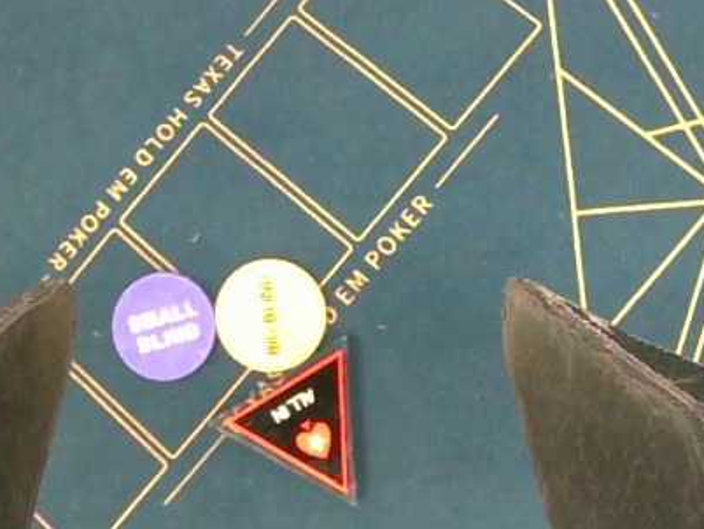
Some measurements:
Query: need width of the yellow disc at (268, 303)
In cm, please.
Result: 4.8 cm
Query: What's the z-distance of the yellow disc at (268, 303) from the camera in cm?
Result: 33.1 cm
